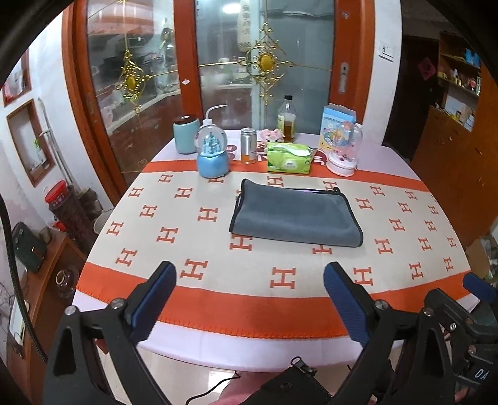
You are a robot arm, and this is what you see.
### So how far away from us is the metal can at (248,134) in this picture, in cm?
The depth is 56.2cm.

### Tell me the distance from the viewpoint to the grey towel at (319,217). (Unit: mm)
I'd estimate 432mm.

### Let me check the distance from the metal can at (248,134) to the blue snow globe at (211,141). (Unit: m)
That's roughly 0.121m.

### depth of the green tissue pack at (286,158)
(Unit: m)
Depth: 0.548m.

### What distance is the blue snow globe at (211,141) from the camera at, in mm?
513mm.

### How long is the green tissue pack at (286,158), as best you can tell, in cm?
Looks like 13.5cm.

